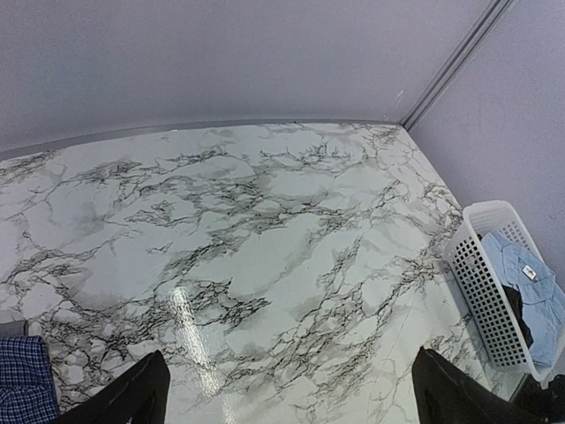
(1) Camera-to-spot at <65, 386> range? In centimeters, please.
Solution: Its depth is about 22 cm.
(2) Estimate depth: the spot at <159, 412>. In centimeters, please.
Solution: I'd estimate 8 cm.
(3) please estimate depth for the spot at <517, 195>
In centimeters, please.
Solution: I'd estimate 57 cm.
(4) Say which is more distant from the camera: the spot at <376, 175> or the spot at <327, 263>.
Solution: The spot at <376, 175> sits farther back.
(5) From where this photo was taken, how far away is the spot at <298, 338>? In centimeters, please.
Solution: Close to 35 cm.
(6) Report the depth value at the spot at <246, 140>. In centimeters, please.
Solution: Around 52 cm.
(7) how far is the spot at <376, 175> from the spot at <159, 412> in real life
In centimeters, please.
Solution: Around 58 cm, point to point.
